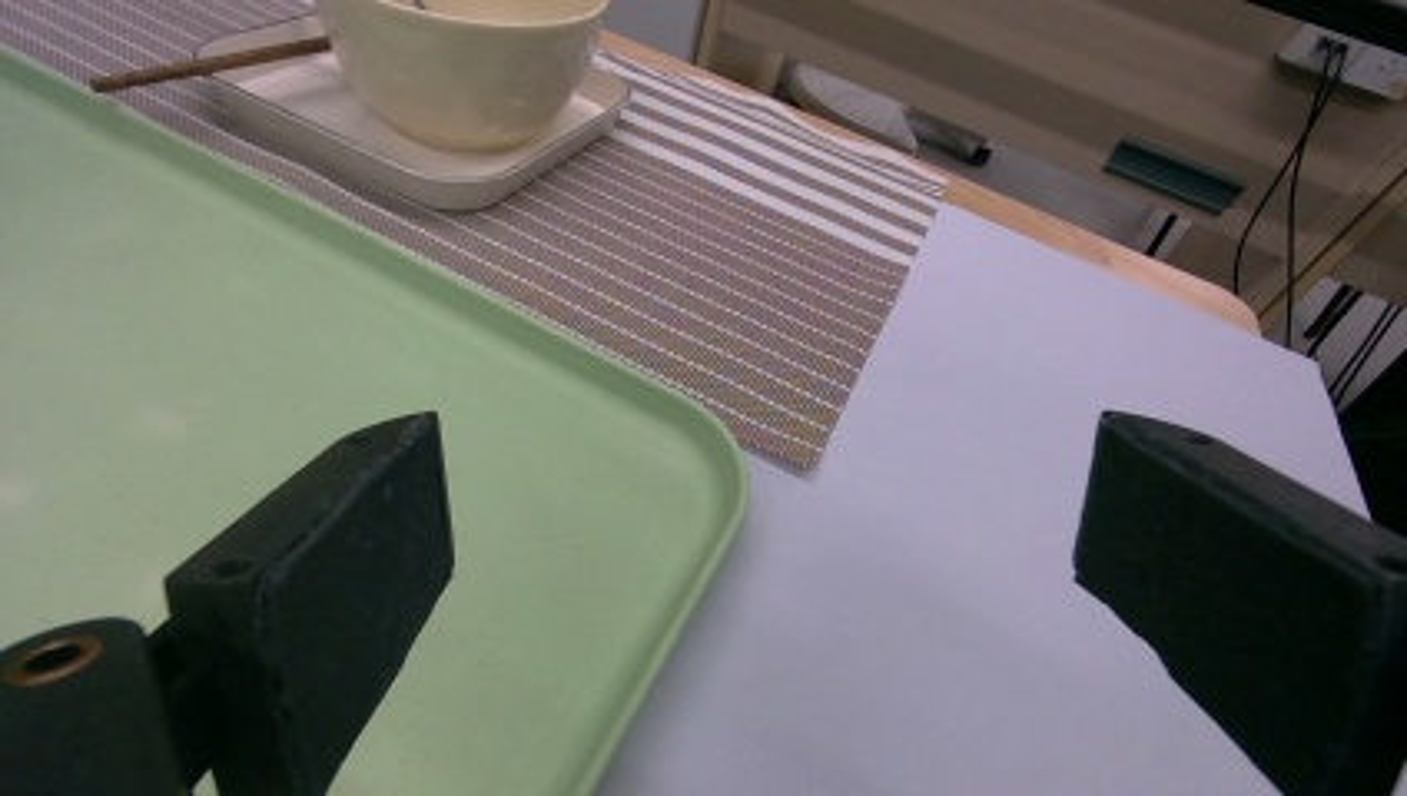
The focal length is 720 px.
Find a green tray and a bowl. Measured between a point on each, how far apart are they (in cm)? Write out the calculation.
Green tray: pixel (227, 330), depth ≈ 21.6 cm
Bowl: pixel (462, 67), depth ≈ 27.1 cm
Gap across the image ≈ 11.7 cm
Depth gap = 27.1 − 21.6 = 5.5 cm
Total distance = √(gap across the image² + depth gap²) = √(11.7² + 5.5²) = 12.9 cm
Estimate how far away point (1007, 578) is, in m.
0.22
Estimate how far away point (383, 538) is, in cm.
7.7
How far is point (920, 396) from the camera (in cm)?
27.4
